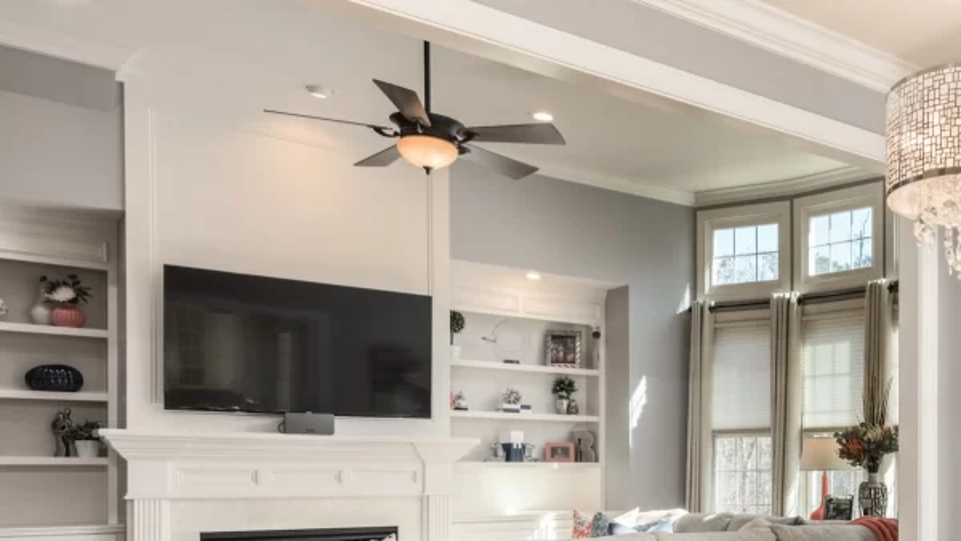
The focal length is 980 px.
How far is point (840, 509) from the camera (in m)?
6.914
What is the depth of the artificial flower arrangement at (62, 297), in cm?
573.4
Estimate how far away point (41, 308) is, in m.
5.668
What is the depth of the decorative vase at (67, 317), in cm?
570.3
